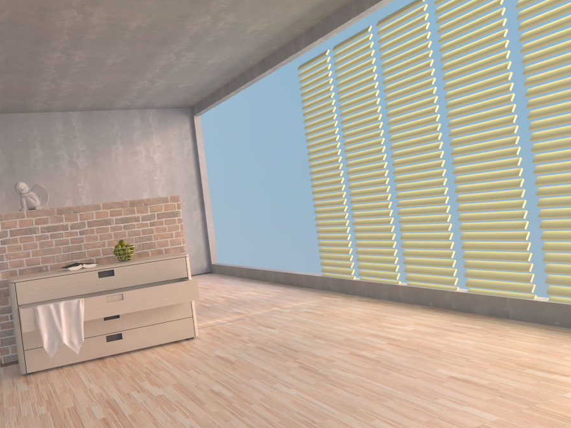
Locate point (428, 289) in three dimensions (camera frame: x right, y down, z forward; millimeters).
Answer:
(1062, 562, 4243)

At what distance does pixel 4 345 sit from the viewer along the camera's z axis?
153 inches

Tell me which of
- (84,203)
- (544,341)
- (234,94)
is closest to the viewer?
(544,341)

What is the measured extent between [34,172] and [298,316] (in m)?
4.66

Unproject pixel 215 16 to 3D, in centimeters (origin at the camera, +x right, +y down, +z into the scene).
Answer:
(-57, -161, 463)

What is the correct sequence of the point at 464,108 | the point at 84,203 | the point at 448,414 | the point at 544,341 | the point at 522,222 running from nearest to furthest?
the point at 448,414, the point at 544,341, the point at 522,222, the point at 464,108, the point at 84,203

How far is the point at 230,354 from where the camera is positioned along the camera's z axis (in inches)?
138

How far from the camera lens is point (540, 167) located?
11.0 feet

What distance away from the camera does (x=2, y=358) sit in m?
3.88

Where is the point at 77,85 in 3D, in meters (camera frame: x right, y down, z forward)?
(-2.30, -1.43, 6.26)

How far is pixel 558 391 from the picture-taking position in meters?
2.33

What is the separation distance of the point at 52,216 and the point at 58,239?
167 millimetres

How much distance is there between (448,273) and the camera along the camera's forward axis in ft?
13.4

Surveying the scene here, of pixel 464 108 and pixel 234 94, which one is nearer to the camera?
pixel 464 108

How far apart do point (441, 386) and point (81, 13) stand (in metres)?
3.57

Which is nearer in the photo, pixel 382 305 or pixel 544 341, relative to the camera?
pixel 544 341

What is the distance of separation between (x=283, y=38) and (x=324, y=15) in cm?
64

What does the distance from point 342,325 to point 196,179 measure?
16.1 ft

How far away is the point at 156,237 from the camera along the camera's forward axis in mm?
4410

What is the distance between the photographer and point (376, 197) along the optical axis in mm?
4748

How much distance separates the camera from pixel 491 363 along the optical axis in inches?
109

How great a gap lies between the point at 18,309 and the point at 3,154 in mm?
4414
